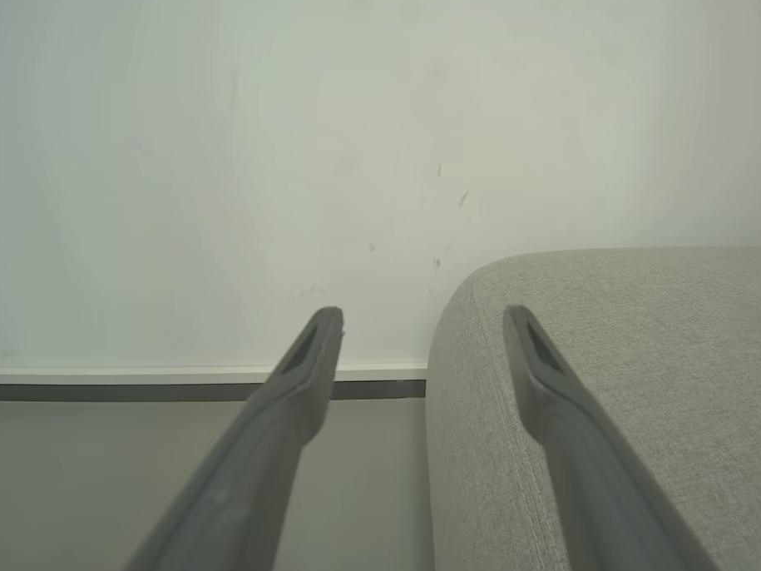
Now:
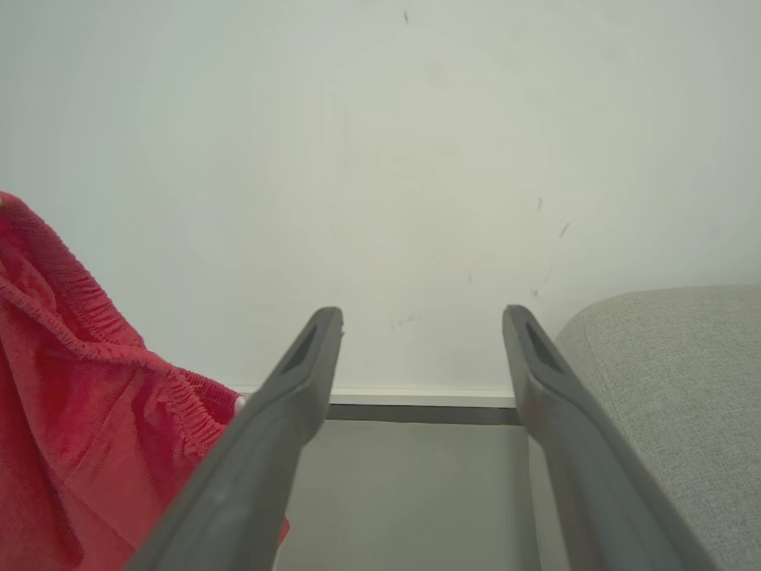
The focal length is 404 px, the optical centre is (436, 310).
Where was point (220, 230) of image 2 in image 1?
[89, 185]
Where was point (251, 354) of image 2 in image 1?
[131, 330]
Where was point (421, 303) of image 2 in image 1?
[322, 272]
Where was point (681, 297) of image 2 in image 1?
[565, 259]
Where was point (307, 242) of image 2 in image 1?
[192, 202]
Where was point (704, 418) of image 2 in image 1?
[573, 358]
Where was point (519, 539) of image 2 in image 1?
[421, 508]
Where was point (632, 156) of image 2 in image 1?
[527, 127]
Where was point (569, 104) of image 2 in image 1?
[467, 70]
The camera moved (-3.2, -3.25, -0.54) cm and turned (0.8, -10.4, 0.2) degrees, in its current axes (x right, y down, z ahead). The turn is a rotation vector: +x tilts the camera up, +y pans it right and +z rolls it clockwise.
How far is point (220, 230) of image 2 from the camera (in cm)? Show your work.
Same point in image 1: (89, 185)
Lens distortion: too large to triangulate
Estimated depth ≈ 54.8 cm
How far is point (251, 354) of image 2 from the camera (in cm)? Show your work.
Same point in image 1: (131, 330)
Lens distortion: small
With the camera's turn undone = (131, 330) rotated by (-0.8, 10.4, -0.2) degrees = (233, 334)
Disparity in y = 334 - 354 = -20 px
Pixels from centre = 334 - 310 = 24 px
Depth = (focal length × move down - pixels from centre × move ahead) / disparity = (404 × (-3.25) - 24 × (-0.54)) / (-20) = (-1313 - (-12.96)) / (-20) = -1300.04 / (-20) = 65.0 cm
